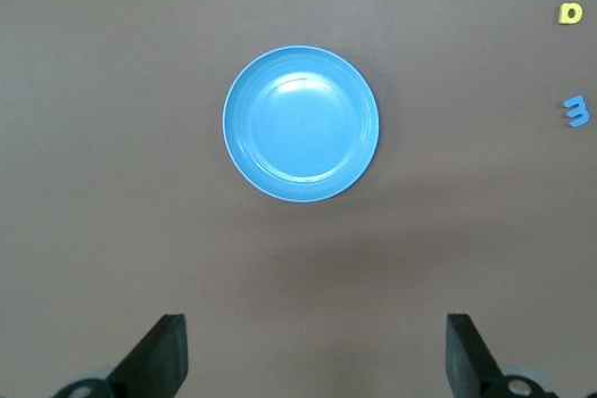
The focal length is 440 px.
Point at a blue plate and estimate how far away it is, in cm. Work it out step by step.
Location: (299, 124)
Endpoints: (230, 88), (371, 159)
Apparent span = √((371 − 230)² + (159 − 88)²) = 158 px
True span ≈ 19.9 cm
Distance from the camera = focal length × true span / apparent span = 440 × 19.9 / 158 = 55.4 cm
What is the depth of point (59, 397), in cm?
10.3
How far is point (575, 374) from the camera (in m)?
0.615
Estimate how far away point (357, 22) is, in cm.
55.6
